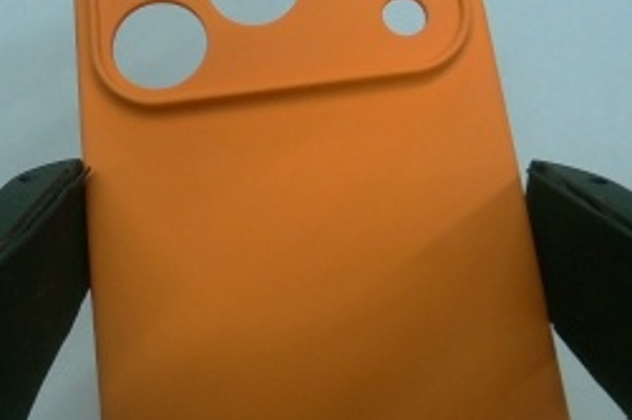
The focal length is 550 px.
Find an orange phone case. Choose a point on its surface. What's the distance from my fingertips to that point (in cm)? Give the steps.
Where the fingertips would meet: at (291, 194), depth ≈ 11.4 cm
Orange phone case: at (321, 298), depth ≈ 8.2 cm
Ahead = object depth - fingertip depth = 8.2 - 11.4 = -3.2 cm
Right of the fingertips ≈ 0.2 cm
Down from the fingertips ≈ 1.4 cm
Straight-line distance = sqrt(ahead^2 + right^2 + down^2) = sqrt((-3.2)^2 + 0.2^2 + 1.4^2) = 3.5 cm
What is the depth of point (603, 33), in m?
0.203
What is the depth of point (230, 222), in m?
0.084
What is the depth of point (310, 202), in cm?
8.4
